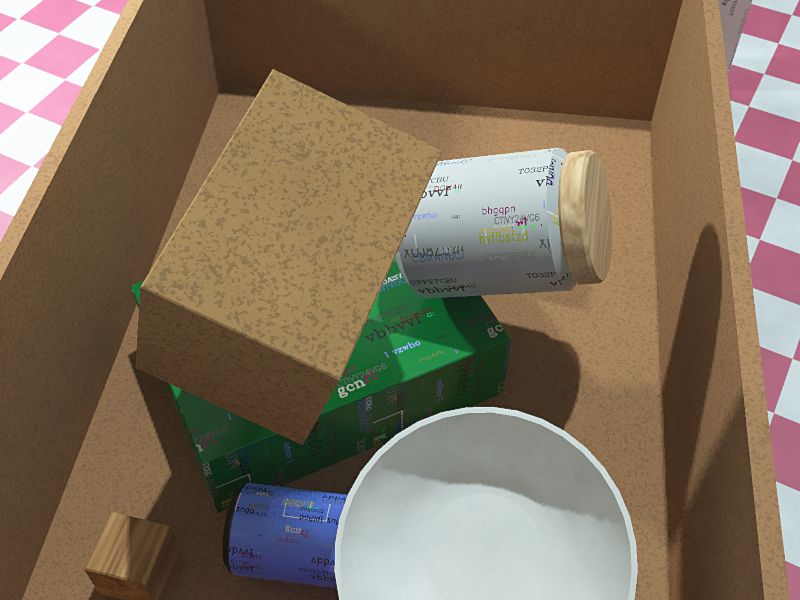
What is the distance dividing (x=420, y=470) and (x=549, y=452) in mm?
71

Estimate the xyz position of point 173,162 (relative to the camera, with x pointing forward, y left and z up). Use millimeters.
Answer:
(758, 177, 108)

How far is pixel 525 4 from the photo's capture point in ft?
2.495

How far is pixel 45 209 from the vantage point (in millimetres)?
550

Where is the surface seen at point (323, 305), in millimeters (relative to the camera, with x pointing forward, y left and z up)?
(439, 35, -2)

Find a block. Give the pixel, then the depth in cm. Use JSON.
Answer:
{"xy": [133, 558], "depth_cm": 54.8}

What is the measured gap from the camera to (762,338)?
692mm

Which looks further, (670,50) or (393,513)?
(670,50)

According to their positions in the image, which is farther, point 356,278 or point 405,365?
point 405,365

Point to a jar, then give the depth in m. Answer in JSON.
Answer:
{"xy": [510, 226], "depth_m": 0.546}

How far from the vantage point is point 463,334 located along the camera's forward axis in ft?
2.009

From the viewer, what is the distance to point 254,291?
1.421ft

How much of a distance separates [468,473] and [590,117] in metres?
0.414

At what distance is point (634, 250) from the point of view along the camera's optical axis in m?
0.740

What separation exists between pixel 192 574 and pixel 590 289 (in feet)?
1.131

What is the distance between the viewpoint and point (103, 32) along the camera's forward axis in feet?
3.016

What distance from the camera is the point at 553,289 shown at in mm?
570

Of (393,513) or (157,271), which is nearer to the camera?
(157,271)

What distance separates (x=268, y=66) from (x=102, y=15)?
21.0 centimetres
